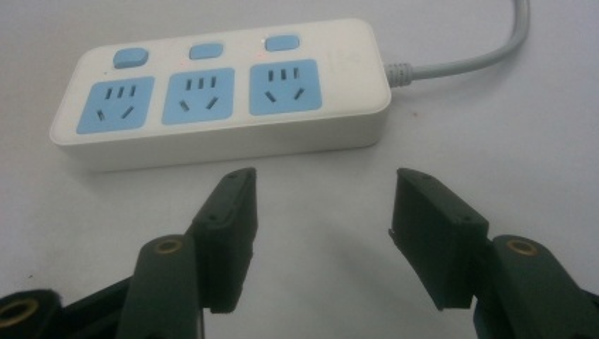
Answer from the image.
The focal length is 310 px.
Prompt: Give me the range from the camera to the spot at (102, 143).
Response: About 5.6 inches

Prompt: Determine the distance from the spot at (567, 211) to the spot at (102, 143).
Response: About 8.6 inches

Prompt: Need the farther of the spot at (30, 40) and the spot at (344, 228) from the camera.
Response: The spot at (30, 40)

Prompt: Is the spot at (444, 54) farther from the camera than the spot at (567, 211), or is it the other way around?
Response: The spot at (444, 54)

